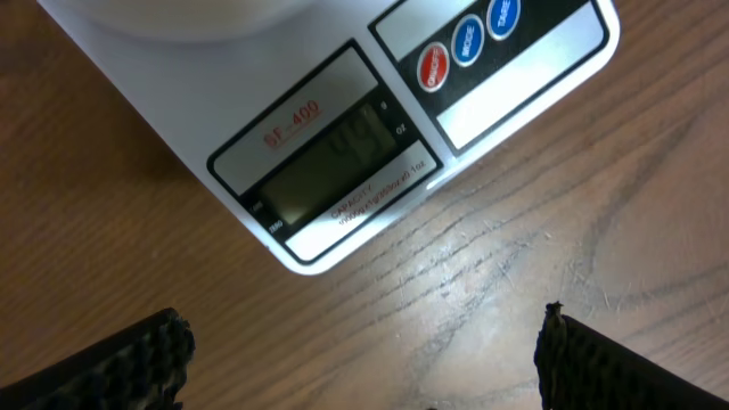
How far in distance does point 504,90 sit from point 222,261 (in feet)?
0.445

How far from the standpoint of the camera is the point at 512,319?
0.575ft

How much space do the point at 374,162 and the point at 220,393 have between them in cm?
14.0

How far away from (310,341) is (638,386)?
0.452 feet

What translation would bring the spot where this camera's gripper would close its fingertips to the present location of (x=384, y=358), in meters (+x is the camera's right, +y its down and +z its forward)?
(0.010, 0.040, 0.084)

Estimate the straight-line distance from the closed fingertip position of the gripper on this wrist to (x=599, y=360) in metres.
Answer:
0.053

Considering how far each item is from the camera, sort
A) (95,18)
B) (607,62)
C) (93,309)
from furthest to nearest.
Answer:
(93,309), (607,62), (95,18)

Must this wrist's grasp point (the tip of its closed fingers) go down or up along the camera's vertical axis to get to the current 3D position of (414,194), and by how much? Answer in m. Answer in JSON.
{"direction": "up", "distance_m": 0.038}

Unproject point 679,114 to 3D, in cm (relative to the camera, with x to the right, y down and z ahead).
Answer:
(13.1, -3.8, 15.3)

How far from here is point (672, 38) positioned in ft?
0.476

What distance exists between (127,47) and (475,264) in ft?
0.516

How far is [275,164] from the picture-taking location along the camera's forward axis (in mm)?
134

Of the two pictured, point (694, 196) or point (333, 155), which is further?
point (694, 196)

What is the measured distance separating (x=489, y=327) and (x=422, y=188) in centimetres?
8.2

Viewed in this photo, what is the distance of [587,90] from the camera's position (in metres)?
0.150

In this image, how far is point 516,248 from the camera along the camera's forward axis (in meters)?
0.166

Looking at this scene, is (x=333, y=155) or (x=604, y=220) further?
(x=604, y=220)

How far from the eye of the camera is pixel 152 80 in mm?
123

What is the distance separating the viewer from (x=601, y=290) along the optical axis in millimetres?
173

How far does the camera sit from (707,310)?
6.94 inches

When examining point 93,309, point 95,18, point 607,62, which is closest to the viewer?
point 95,18

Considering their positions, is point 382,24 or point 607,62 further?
point 607,62

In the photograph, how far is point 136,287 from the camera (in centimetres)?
16.7

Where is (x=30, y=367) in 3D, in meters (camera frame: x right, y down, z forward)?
(-0.162, 0.078, 0.176)

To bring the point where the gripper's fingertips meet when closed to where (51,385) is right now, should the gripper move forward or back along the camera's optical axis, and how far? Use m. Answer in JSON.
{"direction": "back", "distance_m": 0.037}

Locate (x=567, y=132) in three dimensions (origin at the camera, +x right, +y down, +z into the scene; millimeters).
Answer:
(84, -30, 154)

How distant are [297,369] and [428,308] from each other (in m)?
0.071
